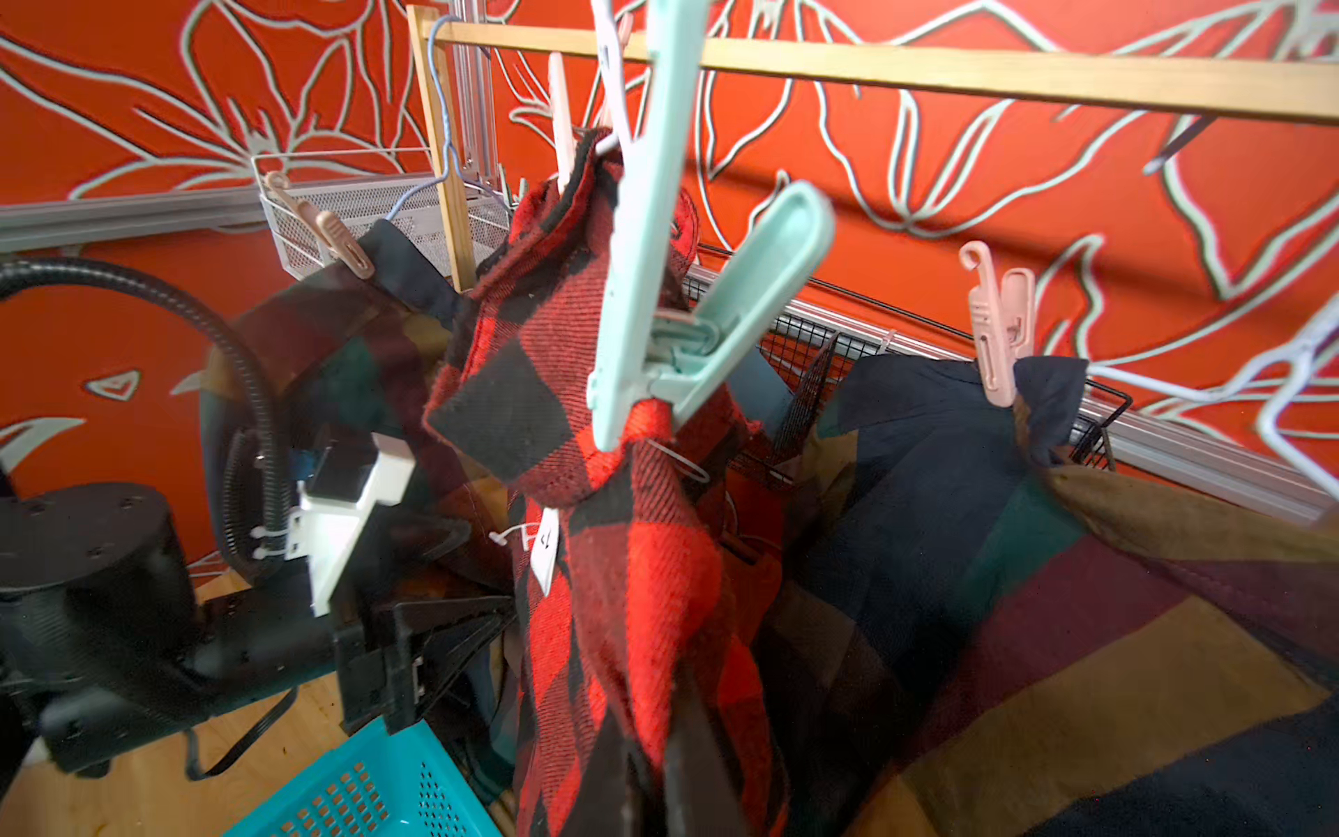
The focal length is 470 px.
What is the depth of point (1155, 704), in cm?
15.8
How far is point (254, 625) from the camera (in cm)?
24.8
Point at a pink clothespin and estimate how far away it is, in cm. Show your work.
Location: (1001, 303)
Edges: (972, 327), (1034, 316)
Apparent size = √((1034 - 972)² + (327 - 316)²) = 63 px
True size ≈ 2.9 cm
Distance from the camera = focal length × true size / apparent size = 470 × 2.9 / 63 = 21.6 cm
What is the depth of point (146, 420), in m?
0.552
